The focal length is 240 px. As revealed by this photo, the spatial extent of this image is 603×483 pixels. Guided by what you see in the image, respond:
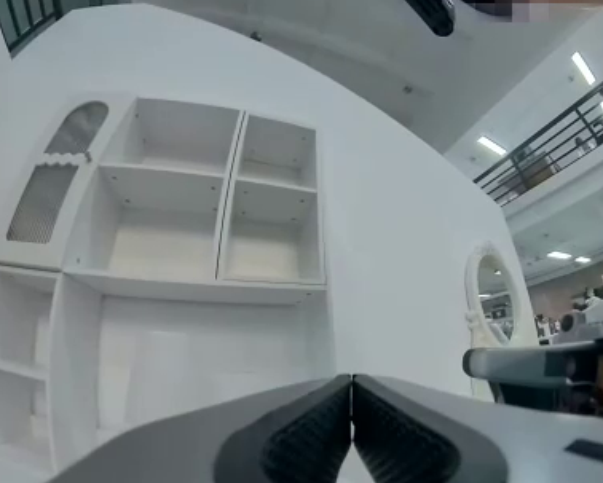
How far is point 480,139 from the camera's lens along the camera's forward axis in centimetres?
439.5

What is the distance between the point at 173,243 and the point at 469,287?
1412mm

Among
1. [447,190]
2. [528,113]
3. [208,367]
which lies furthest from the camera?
[528,113]

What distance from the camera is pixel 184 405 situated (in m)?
0.636

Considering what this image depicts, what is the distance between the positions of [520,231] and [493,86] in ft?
9.598

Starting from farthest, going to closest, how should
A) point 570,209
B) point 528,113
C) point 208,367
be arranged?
point 528,113 > point 570,209 > point 208,367

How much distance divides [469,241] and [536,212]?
8.992 feet

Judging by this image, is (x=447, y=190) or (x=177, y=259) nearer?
(x=177, y=259)

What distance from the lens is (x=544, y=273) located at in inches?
184.06

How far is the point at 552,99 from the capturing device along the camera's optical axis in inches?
114.67

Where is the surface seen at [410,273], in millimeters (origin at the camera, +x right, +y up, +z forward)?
(507, -149, 1036)

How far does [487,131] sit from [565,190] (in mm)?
2745

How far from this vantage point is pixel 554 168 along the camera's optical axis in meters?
2.504

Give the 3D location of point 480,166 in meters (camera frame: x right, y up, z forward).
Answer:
(4.609, 2.070, 5.085)

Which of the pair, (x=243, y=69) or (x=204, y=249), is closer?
(x=204, y=249)

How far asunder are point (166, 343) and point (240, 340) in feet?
0.771

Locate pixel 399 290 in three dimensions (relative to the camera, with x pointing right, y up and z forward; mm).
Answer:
(426, -218, 978)

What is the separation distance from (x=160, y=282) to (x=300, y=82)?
1.474 meters

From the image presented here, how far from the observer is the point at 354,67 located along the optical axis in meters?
4.320

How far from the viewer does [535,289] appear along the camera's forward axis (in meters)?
5.005

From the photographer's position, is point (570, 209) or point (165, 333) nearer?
point (165, 333)

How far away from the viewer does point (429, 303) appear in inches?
39.43

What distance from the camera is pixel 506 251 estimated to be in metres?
1.404
